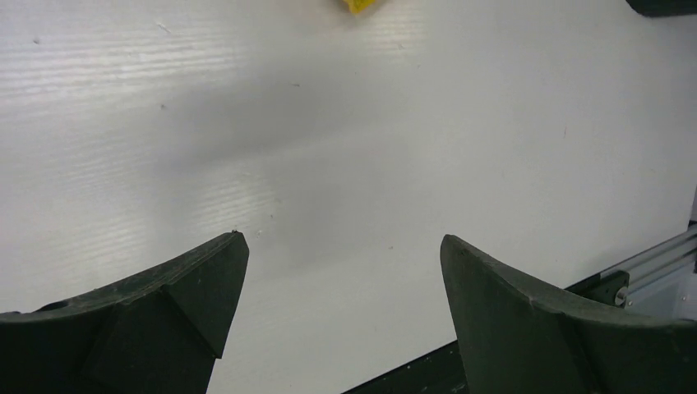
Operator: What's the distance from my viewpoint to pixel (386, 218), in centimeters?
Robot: The depth is 33 centimeters.
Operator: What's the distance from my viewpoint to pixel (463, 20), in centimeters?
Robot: The depth is 31 centimeters.
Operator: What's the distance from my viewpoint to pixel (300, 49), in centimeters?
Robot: The depth is 26 centimeters.
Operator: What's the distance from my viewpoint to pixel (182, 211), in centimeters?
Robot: The depth is 26 centimeters.
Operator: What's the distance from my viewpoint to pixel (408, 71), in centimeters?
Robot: The depth is 30 centimeters.
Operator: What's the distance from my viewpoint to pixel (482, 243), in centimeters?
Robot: The depth is 39 centimeters.
